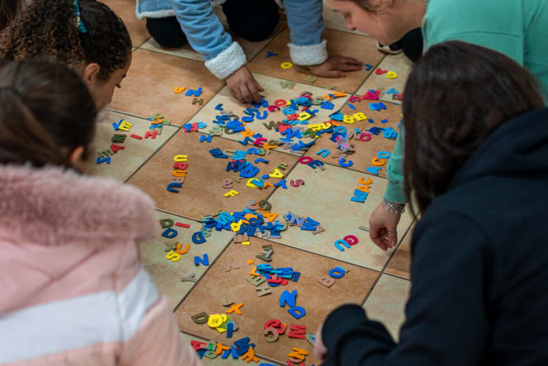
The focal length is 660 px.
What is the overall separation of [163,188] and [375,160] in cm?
71

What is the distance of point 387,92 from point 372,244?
2.82ft

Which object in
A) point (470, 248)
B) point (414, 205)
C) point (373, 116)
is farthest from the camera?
point (373, 116)

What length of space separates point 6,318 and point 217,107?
1.70 meters

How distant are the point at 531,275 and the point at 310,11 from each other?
197cm

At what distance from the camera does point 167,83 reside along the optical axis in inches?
105

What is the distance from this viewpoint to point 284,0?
8.79ft

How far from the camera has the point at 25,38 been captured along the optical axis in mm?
1537

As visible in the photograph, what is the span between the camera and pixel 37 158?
0.92 meters

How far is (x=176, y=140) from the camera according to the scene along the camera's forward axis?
2.34 metres

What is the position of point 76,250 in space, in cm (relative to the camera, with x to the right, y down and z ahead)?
(-27, 9, 89)

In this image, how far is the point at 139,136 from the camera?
7.78ft

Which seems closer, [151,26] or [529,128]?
[529,128]

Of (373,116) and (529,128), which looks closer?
(529,128)

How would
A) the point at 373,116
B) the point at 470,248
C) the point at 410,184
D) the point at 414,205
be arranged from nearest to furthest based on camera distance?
the point at 470,248, the point at 410,184, the point at 414,205, the point at 373,116

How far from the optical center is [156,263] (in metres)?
1.86

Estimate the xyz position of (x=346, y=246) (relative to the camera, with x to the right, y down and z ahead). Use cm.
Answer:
(21, 18, 189)

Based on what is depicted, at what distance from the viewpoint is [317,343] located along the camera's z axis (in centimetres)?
112

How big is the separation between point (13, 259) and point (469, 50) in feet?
2.34

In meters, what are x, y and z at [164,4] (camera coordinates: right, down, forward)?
(-0.46, -0.75, 2.75)

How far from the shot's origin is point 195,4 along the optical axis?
252 centimetres

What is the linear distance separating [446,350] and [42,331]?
535 mm

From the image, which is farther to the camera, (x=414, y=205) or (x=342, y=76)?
(x=342, y=76)
